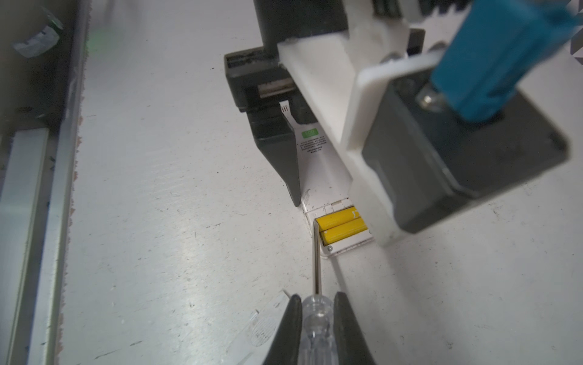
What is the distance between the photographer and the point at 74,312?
0.424ft

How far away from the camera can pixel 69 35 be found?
0.210m

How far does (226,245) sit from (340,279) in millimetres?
91

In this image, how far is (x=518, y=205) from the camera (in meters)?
0.211

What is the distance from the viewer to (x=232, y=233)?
0.160 meters

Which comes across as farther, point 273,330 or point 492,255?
point 492,255

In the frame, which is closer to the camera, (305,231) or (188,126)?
(305,231)

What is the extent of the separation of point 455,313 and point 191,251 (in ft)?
0.684

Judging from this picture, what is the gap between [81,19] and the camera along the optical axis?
0.740 feet

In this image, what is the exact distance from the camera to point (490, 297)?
6.64 inches

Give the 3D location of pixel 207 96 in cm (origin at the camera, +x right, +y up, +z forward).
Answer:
(-10.6, 9.2, 21.0)

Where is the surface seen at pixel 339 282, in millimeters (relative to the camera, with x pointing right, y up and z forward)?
(23, -65, 157)

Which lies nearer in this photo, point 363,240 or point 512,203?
point 363,240

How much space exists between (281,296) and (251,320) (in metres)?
0.024

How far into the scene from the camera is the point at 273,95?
103mm

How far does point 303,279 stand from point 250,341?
4.9 centimetres

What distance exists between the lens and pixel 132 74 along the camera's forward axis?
0.208 meters

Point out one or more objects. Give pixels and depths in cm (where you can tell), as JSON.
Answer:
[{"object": "white remote control", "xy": [311, 161], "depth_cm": 17.9}, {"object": "screwdriver", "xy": [316, 265]}]
